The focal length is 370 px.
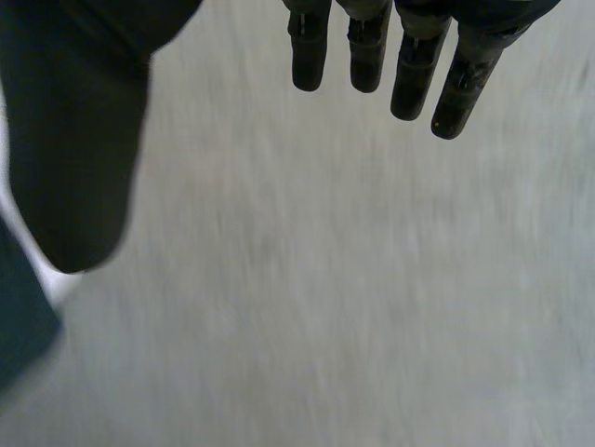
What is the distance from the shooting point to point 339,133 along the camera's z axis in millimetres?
548

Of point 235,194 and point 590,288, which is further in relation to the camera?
point 590,288

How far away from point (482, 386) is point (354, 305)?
334 mm

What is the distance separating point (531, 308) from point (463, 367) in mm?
168

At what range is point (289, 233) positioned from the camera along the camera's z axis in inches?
23.17

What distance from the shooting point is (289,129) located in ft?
1.772

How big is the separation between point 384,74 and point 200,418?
676 mm

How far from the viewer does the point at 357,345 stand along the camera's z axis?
2.181 ft

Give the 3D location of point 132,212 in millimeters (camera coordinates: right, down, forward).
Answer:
(-247, -12, 558)

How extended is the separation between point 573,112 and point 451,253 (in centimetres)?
29.1

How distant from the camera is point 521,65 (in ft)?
1.786

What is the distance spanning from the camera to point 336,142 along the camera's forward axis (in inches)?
21.73

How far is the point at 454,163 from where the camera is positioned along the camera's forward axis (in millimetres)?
580

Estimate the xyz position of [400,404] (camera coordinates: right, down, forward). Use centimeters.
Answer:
(20.8, 36.1, 71.5)

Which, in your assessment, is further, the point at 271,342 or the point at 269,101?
the point at 271,342

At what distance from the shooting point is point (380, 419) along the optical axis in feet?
2.369

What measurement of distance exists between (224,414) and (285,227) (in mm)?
387

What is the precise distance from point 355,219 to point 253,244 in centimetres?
16.9

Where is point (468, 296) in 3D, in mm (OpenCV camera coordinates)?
(312, 136, 655)

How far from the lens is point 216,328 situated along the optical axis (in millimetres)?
628
